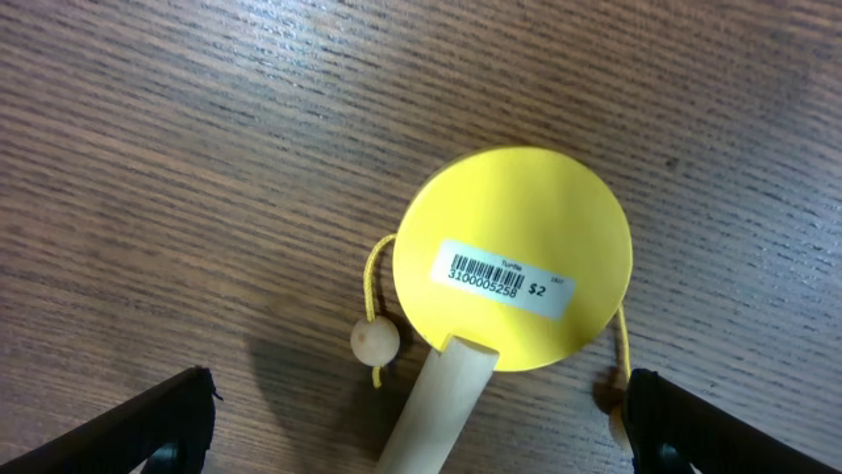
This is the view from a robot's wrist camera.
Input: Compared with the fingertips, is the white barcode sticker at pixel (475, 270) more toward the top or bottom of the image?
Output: top
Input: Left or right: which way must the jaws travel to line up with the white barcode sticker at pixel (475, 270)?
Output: right
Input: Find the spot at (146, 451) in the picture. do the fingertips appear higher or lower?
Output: higher
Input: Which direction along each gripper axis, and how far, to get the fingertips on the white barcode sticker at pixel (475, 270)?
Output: 0.012 m to the right, 0.027 m up and 0.007 m forward
